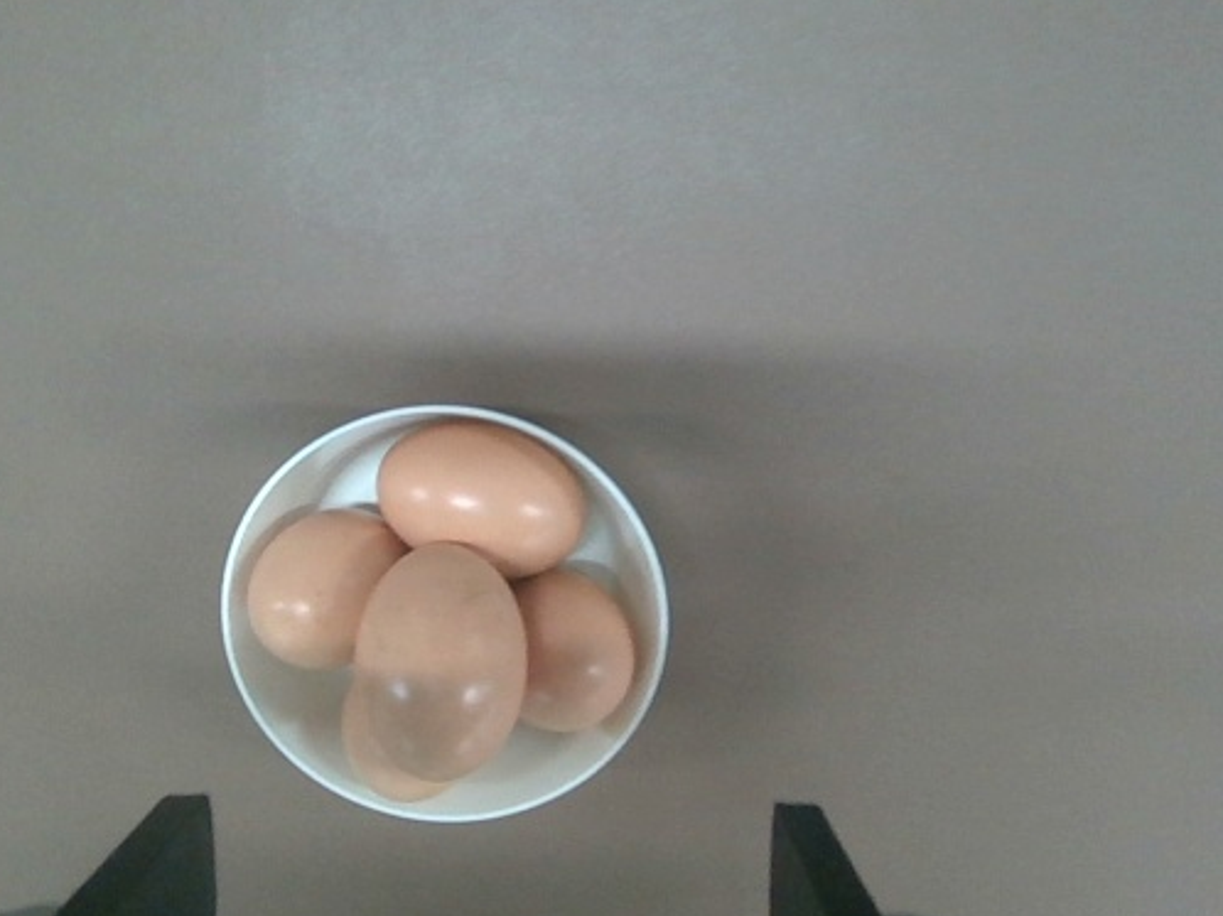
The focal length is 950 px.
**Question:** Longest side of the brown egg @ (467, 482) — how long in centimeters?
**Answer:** 5.6 cm.

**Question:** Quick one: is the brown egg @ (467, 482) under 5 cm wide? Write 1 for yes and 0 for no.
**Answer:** 1

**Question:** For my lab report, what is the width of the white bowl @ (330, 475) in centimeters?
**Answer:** 11.8 cm.

